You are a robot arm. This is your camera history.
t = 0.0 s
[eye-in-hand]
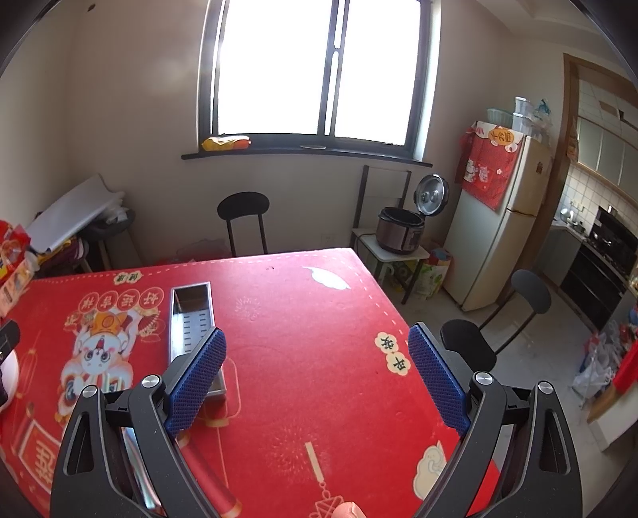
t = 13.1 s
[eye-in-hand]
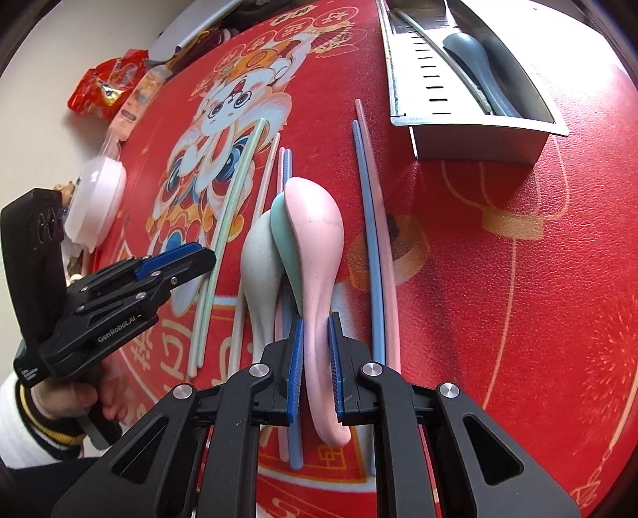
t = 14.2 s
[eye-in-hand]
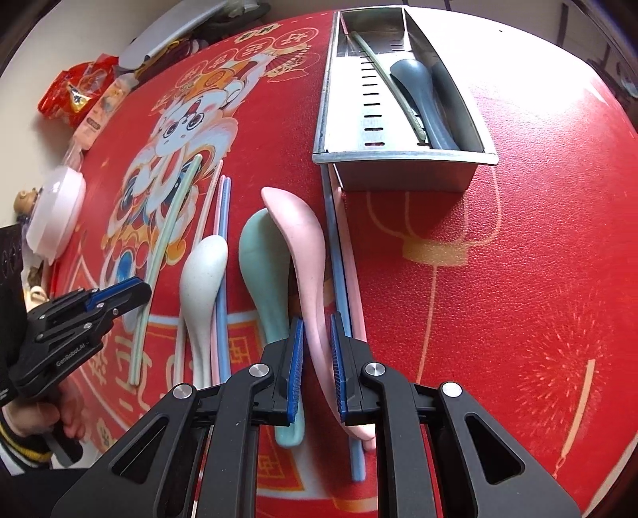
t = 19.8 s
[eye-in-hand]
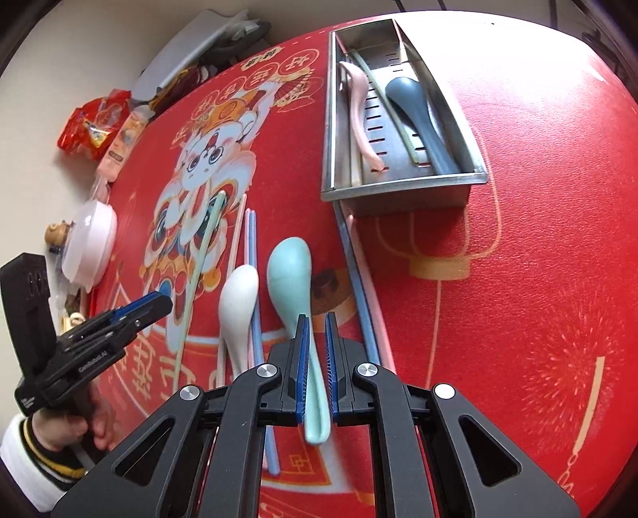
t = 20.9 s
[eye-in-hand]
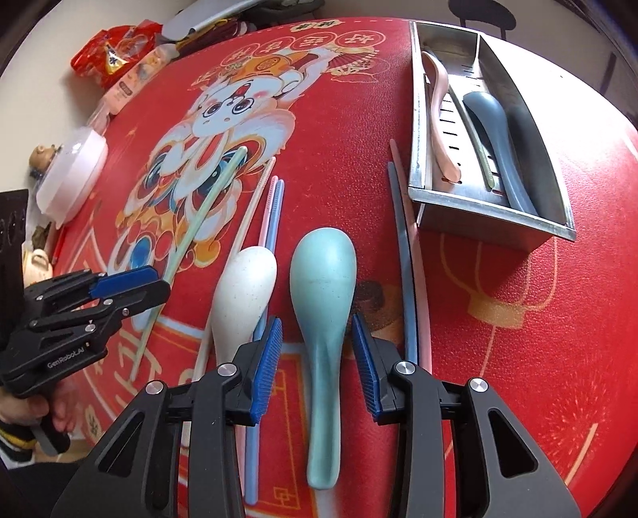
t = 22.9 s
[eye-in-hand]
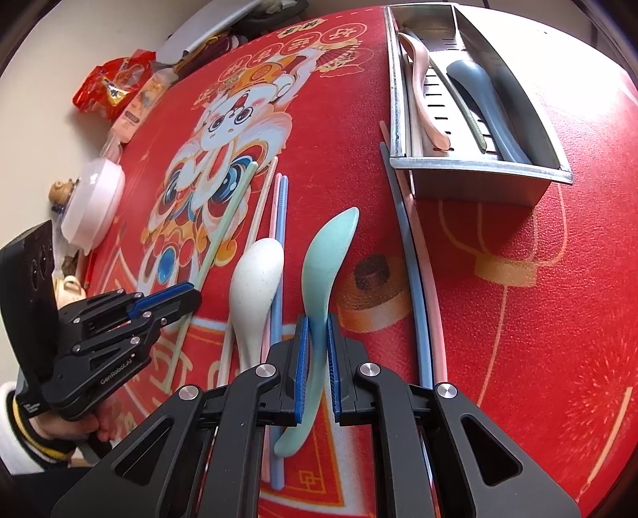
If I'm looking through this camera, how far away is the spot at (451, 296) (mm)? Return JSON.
{"answer_mm": 112}

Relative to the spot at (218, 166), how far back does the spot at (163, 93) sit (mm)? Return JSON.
{"answer_mm": 321}

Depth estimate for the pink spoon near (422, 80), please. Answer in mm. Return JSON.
{"answer_mm": 138}

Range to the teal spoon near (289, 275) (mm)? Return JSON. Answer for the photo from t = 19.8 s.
{"answer_mm": 163}

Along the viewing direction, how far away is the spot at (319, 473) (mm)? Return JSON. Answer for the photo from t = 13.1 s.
{"answer_mm": 114}

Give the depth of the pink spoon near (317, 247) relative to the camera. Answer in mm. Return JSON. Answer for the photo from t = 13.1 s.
{"answer_mm": 115}

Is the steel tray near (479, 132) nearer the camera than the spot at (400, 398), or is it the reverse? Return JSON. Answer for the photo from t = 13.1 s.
{"answer": "spot at (400, 398)"}

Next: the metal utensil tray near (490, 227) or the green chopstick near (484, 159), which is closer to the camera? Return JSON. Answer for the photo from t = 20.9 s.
{"answer": "metal utensil tray"}

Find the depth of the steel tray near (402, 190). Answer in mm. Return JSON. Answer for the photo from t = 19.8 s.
{"answer_mm": 121}

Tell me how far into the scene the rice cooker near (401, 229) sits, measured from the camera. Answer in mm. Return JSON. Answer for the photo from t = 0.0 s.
{"answer_mm": 1284}

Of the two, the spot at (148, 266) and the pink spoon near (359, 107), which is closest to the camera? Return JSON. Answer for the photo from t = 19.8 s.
{"answer": "pink spoon near (359, 107)"}

